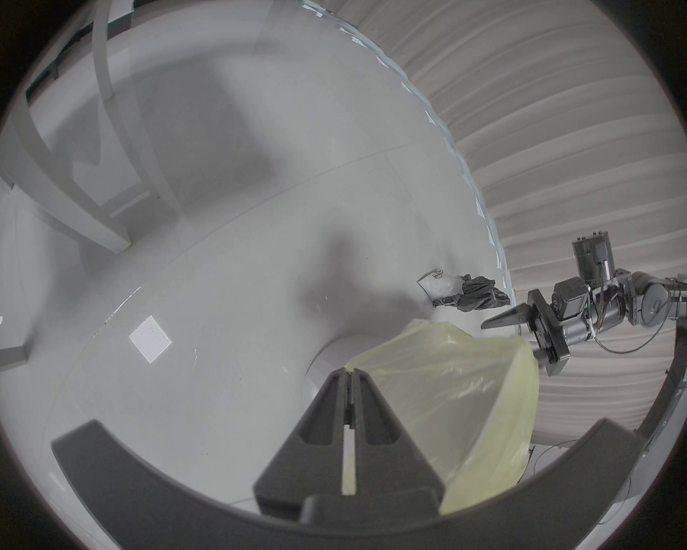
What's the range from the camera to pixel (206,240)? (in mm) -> Maybe 211mm.
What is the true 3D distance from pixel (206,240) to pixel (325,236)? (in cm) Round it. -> It comes to 18cm.
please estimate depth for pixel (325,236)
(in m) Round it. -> Its depth is about 0.31m.
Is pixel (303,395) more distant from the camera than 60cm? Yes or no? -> no
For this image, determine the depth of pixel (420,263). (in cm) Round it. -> Maybe 44cm.
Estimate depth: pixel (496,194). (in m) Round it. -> Depth: 0.78m.
